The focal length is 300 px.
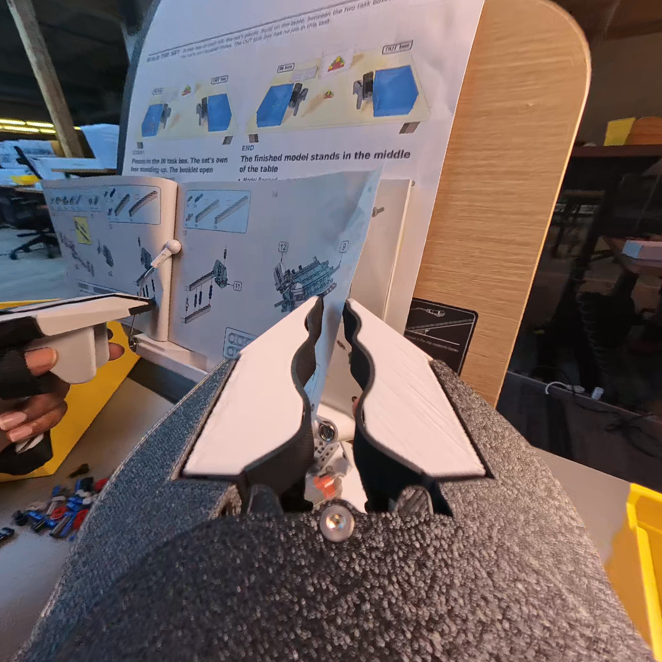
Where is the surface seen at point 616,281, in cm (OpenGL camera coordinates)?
(137.5, 23.7, -140.4)

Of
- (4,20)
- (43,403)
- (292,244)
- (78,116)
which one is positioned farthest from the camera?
(78,116)

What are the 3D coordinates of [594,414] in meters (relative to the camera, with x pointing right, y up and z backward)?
(1.183, -0.373, -1.305)

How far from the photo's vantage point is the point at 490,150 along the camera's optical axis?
138 mm

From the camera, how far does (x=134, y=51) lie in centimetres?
26.6

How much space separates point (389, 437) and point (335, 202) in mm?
133

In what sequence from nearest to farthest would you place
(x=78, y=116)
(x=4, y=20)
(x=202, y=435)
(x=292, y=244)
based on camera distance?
(x=202, y=435) < (x=292, y=244) < (x=4, y=20) < (x=78, y=116)

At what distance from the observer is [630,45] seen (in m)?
2.30

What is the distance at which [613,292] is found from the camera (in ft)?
4.51

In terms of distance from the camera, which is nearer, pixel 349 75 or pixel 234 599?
pixel 234 599

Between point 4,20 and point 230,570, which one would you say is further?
point 4,20

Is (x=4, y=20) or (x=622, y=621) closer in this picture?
(x=622, y=621)

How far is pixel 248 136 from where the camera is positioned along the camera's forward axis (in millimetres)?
202

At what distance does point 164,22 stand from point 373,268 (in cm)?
29.2

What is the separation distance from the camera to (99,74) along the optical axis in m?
4.89

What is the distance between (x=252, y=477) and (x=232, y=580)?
0.02 metres

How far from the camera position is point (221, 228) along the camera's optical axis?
205 mm

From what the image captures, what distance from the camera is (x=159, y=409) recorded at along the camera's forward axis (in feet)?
1.37

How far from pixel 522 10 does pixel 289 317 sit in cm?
17.2

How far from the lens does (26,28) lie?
3612 mm

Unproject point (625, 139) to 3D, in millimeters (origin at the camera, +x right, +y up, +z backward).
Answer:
(1120, 726, -1111)

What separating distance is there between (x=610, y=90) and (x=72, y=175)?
4934 mm
